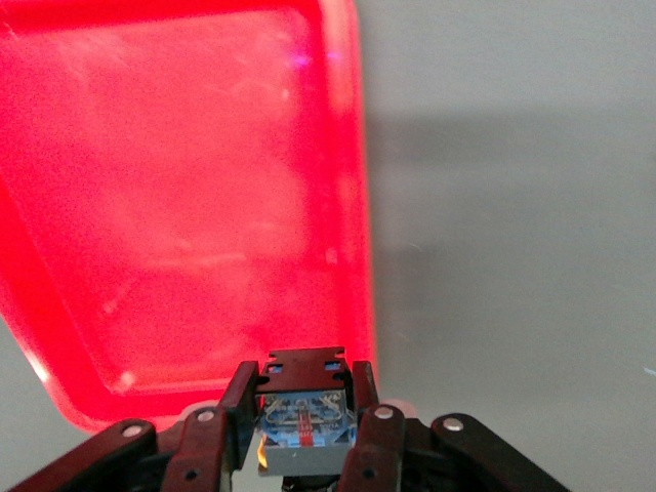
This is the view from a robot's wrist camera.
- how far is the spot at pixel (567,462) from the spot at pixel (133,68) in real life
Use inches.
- approximately 21.1 in
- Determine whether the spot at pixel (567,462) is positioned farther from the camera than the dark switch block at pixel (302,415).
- yes
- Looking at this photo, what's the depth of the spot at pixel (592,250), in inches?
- approximately 11.9 in
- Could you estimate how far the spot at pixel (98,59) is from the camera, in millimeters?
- approximately 231 mm
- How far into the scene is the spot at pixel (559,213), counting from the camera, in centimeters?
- approximately 28.8 cm
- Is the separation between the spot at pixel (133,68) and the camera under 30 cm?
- yes
